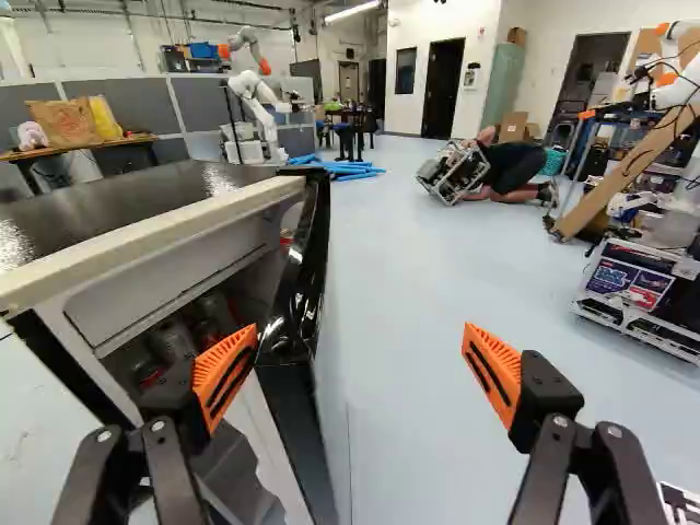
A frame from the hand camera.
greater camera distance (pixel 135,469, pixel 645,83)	pixel 645,83
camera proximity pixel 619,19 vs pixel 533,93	pixel 619,19
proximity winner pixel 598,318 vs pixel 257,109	pixel 598,318
